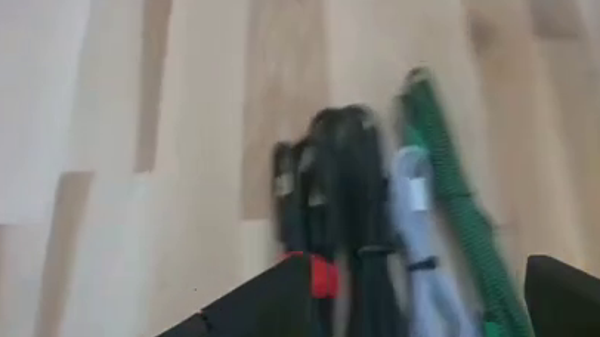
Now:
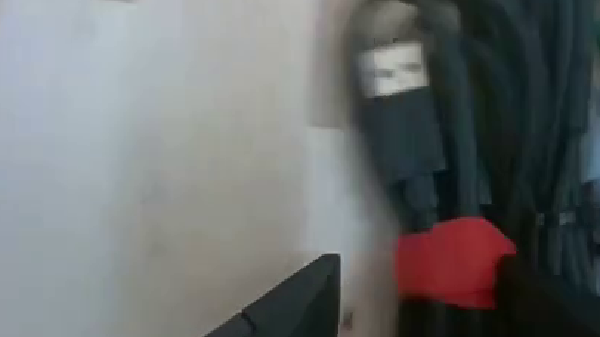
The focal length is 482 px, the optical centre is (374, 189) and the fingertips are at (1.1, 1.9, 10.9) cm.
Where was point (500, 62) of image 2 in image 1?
[328, 173]
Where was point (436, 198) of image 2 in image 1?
[297, 242]
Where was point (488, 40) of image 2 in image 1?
[323, 164]
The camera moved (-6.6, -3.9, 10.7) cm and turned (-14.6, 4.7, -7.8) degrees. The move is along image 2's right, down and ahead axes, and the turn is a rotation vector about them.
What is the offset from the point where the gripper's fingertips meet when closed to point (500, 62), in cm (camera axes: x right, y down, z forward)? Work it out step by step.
In image 1: (328, 173)
Lens distortion: small
Without the rotation = (328, 173) rotated by (14.6, -4.7, 7.8) degrees = (296, 36)
Parallax in x = 296 − 500 = -204 px
Pixels from centre = 296 − 374 = -78 px
Depth = (focal length × move right − pixels from centre × move ahead) ÷ parallax = (482 × (-6.6) − (-78) × 10.7) ÷ (-204) = (-3181.2 − (-834.6)) ÷ (-204) = -2346.6 ÷ (-204) = 11.5 cm
Right of the camera = (x − centre x) × depth ÷ focal length = (500 − 374) × 11.5 ÷ 482 = 3.0 cm
Down from the camera = (y − centre y) × depth ÷ focal length = (62 − 189) × 11.5 ÷ 482 = -3.0 cm
Offset = (right, down, depth) − fingertips = (3.0, -3.0, 11.5) − (1.1, 1.9, 10.9) = (1.9, -4.9, 0.6) cm
Between the fingers? no
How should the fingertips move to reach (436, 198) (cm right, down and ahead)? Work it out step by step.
In image 1: (297, 242)
Lens distortion: small
Without the rotation = (297, 242) rotated by (14.6, -4.7, 7.8) degrees = (257, 105)
Parallax in x = 257 − 436 = -179 px
Pixels from centre = 257 − 374 = -117 px
Depth = (focal length × move right − pixels from centre × move ahead) ÷ parallax = (482 × (-6.6) − (-117) × 10.7) ÷ (-179) = (-3181.2 − (-1251.9)) ÷ (-179) = -1929.3 ÷ (-179) = 10.8 cm
Right of the camera = (x − centre x) × depth ÷ focal length = (436 − 374) × 10.8 ÷ 482 = 1.4 cm
Down from the camera = (y − centre y) × depth ÷ focal length = (198 − 189) × 10.8 ÷ 482 = 0.2 cm
Offset = (right, down, depth) − fingertips = (1.4, 0.2, 10.8) − (1.1, 1.9, 10.9) = (0.3, -1.7, -0.1) cm
Between the fingers? maybe
